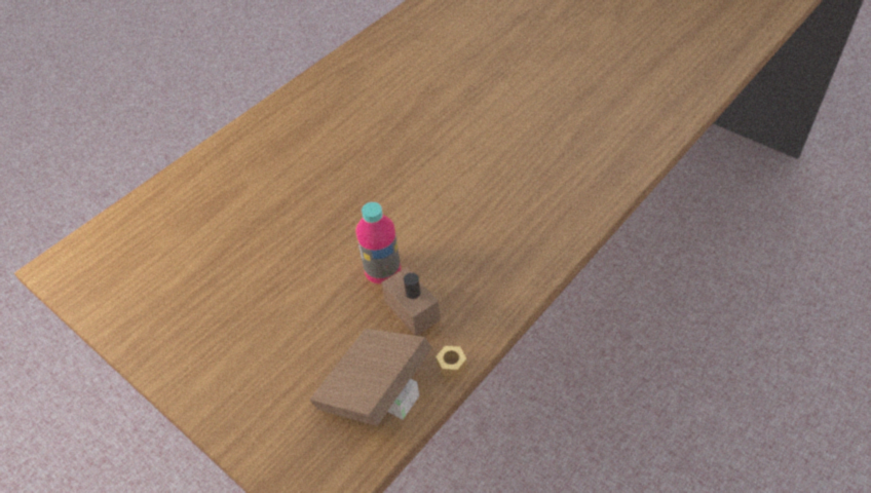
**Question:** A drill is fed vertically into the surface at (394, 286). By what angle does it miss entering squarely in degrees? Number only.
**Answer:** 1

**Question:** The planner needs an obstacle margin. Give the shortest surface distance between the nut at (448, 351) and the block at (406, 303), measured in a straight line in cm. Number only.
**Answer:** 5.3

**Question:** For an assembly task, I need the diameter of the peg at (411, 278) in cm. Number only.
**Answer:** 2.4

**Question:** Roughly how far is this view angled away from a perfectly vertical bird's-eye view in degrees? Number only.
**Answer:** 40

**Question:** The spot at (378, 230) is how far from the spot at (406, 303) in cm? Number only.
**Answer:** 11.8

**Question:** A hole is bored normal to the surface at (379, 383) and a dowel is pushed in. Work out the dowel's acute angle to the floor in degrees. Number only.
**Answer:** 62

